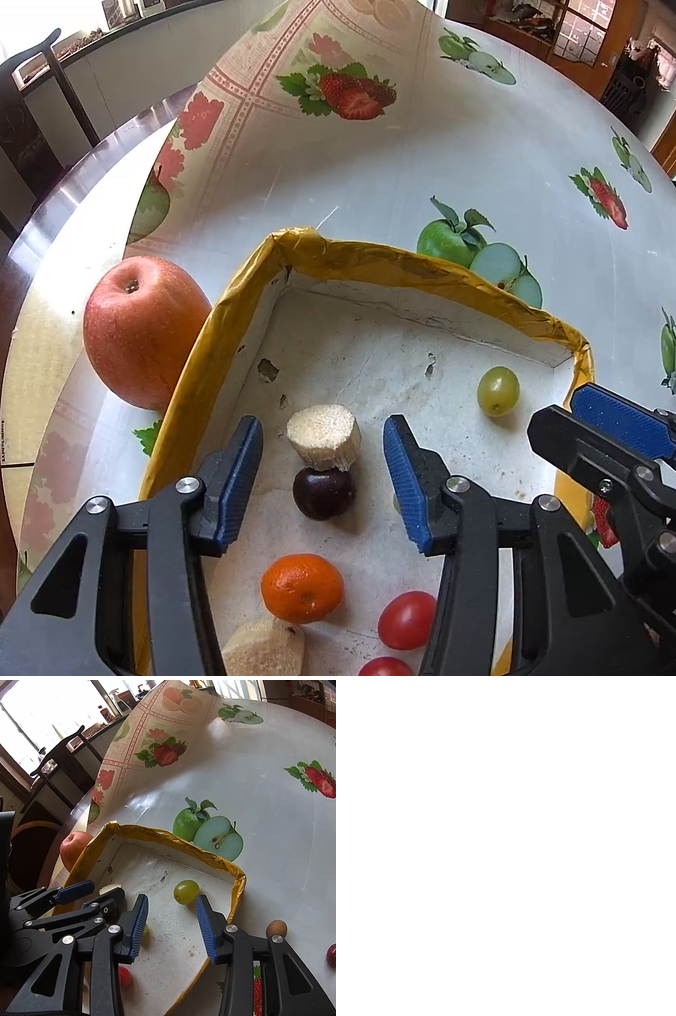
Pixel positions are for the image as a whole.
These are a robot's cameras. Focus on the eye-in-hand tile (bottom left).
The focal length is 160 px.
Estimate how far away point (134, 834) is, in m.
0.192
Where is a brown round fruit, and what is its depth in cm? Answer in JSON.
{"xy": [276, 929], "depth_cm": 10.7}
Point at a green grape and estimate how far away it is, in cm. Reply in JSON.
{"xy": [186, 888], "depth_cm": 15.3}
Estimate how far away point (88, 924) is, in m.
0.091
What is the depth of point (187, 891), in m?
0.152
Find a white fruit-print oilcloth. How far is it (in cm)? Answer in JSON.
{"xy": [269, 788], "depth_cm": 15.4}
